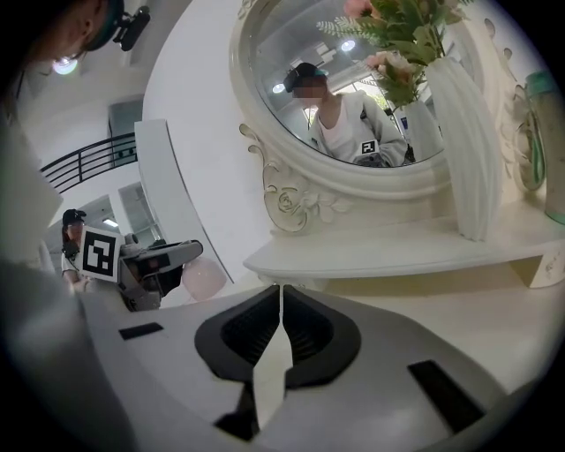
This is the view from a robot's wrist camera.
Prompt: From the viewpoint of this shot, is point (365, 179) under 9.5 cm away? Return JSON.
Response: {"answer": false}

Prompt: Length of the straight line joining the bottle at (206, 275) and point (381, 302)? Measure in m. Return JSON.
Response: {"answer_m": 0.301}

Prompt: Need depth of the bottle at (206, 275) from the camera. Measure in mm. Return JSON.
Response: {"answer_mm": 207}

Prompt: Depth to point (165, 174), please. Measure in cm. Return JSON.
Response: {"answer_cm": 69.7}

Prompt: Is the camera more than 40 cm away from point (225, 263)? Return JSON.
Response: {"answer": true}

